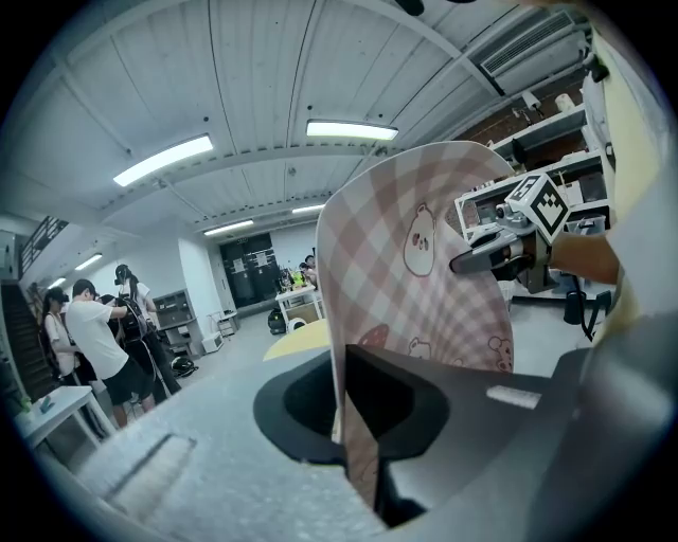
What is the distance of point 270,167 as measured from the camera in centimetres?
220.5

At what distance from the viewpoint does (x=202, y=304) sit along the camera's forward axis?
2.708 m

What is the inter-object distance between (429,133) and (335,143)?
168.6cm

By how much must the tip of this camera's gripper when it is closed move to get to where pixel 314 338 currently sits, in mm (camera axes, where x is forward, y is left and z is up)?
(678, 157, -304)

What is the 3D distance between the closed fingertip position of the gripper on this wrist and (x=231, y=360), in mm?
2770

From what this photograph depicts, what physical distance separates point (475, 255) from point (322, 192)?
4.150 meters

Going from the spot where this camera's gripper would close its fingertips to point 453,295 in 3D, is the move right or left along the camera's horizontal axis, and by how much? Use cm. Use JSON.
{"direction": "right", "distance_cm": 15.2}

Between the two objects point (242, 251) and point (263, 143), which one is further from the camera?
point (242, 251)

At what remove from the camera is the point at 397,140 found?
2.235 meters

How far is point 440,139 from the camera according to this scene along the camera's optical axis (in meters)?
2.094

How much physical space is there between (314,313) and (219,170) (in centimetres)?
239.1

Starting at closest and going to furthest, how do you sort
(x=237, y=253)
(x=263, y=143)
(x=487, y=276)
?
(x=487, y=276) → (x=263, y=143) → (x=237, y=253)

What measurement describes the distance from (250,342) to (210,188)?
107.72 inches

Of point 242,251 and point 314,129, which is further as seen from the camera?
point 242,251

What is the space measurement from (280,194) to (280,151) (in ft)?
4.845

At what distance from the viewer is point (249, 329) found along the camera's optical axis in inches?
125.82

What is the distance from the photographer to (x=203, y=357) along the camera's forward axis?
2046mm

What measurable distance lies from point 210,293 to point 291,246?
2.502 meters

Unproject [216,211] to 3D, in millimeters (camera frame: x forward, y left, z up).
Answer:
(2820, 2711, 1255)

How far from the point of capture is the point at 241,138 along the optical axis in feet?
4.560

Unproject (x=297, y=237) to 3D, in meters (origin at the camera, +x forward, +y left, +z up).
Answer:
(4.579, 1.347, 0.939)

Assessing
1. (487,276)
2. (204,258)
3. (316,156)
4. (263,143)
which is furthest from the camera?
(204,258)

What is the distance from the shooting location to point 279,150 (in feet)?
5.959

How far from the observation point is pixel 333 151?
208.9 cm

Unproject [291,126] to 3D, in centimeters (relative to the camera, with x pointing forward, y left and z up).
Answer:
(151.2, 61.7, 173.3)

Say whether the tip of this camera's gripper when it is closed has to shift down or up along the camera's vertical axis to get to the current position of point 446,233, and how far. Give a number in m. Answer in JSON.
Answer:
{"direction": "up", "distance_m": 0.103}
